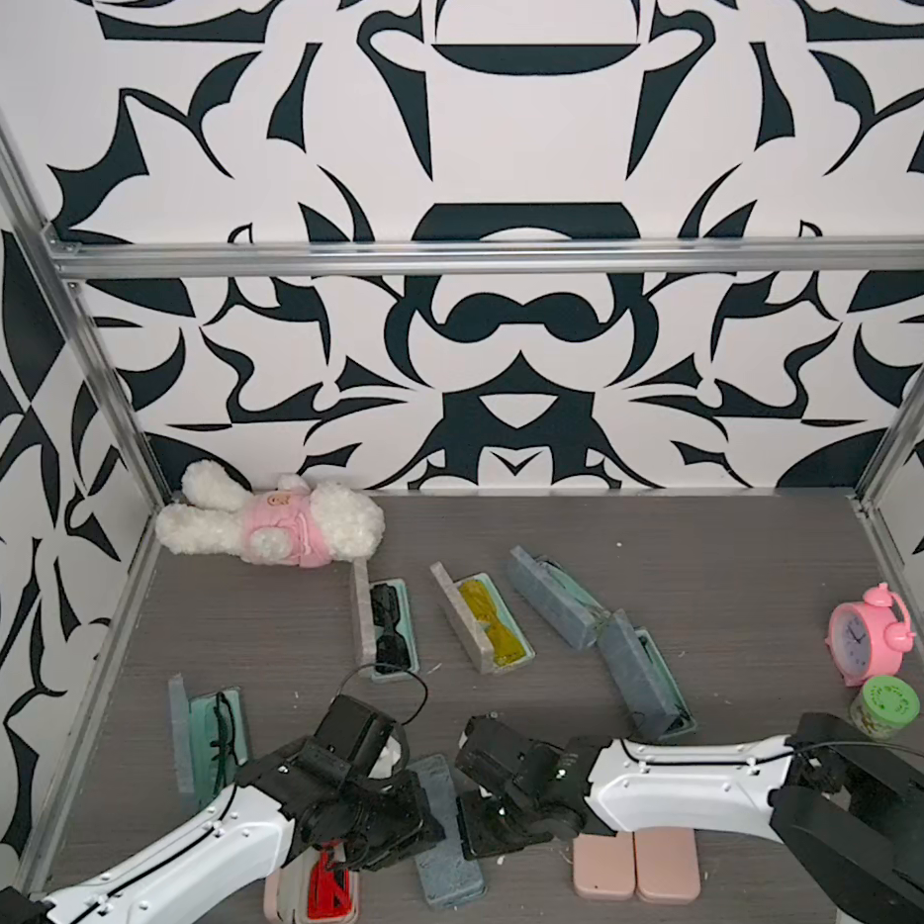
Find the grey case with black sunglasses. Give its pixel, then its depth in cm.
(386, 641), 103.0 cm
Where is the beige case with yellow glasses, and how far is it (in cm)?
(486, 624), 105.0 cm
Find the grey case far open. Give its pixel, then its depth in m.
(581, 618), 0.981 m
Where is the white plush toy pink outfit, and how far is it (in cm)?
(310, 526), 106.9 cm
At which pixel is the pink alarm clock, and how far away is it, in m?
(868, 638), 0.944 m
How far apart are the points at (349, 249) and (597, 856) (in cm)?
79.4
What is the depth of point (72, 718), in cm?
102.5
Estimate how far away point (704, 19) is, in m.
0.765
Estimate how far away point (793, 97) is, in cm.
82.2
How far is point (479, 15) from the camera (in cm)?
76.4
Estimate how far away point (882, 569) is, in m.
1.178
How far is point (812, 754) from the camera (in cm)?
50.0
